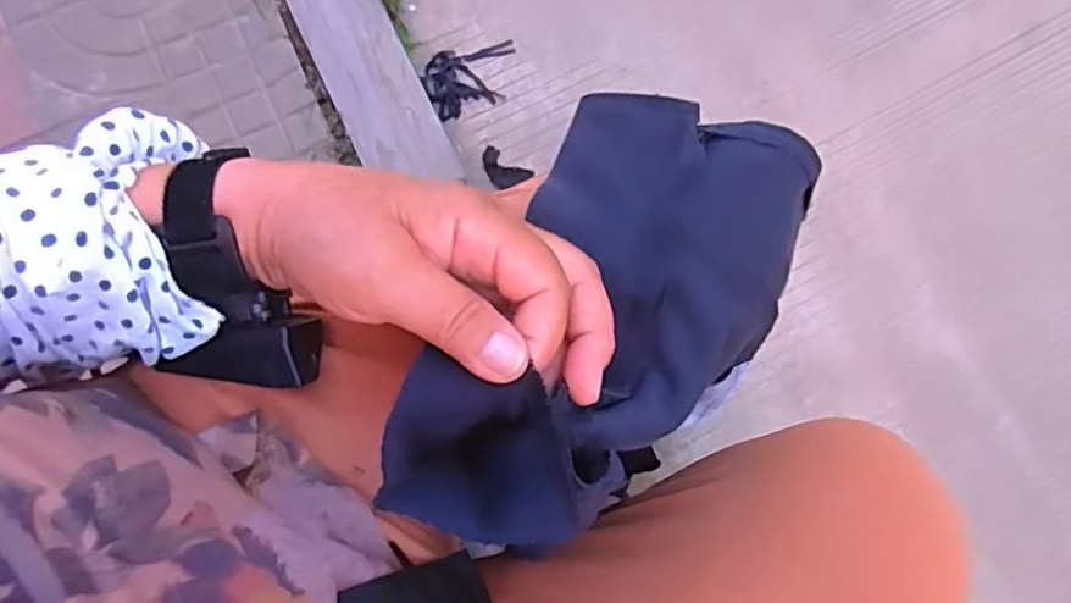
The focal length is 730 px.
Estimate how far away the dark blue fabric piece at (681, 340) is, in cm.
31.7
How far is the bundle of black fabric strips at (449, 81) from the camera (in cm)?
98.7
